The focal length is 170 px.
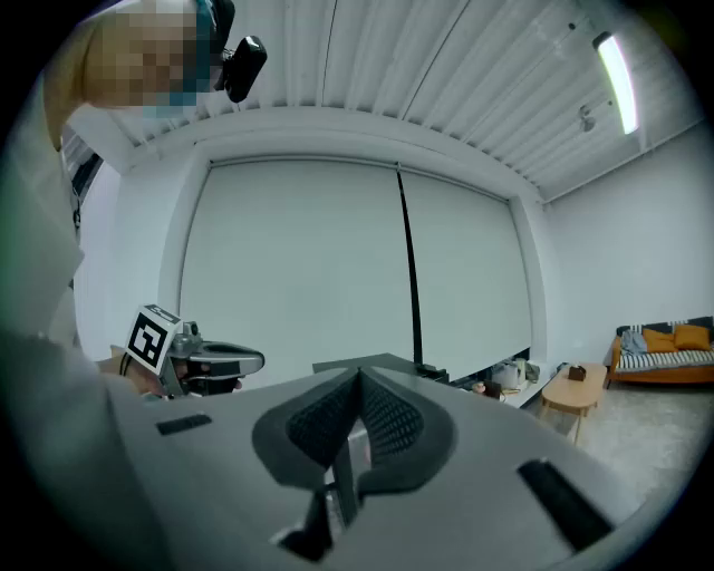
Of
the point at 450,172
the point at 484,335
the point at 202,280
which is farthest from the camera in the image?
the point at 450,172

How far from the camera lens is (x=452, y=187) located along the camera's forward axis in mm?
1558

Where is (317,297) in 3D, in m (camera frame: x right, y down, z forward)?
(-0.282, 0.084, 1.098)

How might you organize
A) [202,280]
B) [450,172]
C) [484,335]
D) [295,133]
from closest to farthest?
[202,280] < [295,133] < [484,335] < [450,172]

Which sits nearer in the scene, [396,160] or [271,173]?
[271,173]

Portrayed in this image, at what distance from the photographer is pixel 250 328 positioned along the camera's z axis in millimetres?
965

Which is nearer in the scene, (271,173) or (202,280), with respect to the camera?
(202,280)

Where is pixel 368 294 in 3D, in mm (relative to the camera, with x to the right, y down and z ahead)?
(63, 73, 1179)

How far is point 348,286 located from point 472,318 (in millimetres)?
1148

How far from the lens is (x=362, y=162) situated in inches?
52.37

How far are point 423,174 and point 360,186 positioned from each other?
2.354ft

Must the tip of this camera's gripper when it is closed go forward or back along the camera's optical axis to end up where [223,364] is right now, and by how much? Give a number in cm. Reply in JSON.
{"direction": "forward", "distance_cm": 6.1}

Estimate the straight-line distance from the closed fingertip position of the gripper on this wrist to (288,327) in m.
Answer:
1.049

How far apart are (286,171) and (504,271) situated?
95.13 inches

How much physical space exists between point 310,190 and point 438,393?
1454 millimetres

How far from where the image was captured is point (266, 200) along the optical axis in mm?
1113

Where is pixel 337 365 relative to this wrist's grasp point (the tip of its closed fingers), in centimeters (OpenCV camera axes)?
(-8.8, 29.0, 56.5)

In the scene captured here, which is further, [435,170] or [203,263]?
[435,170]

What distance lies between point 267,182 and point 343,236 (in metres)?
0.788

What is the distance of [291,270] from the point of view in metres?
1.085

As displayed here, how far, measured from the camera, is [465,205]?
155.7 centimetres

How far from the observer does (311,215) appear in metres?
1.174

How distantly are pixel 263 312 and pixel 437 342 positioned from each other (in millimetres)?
1293

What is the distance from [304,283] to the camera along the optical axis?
3.578 feet

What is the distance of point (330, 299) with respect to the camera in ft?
3.658

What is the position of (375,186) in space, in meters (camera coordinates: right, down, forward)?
(0.135, -0.851, 1.338)

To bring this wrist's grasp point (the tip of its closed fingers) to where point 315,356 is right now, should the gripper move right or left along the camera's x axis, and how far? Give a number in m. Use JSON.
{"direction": "left", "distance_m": 0.285}
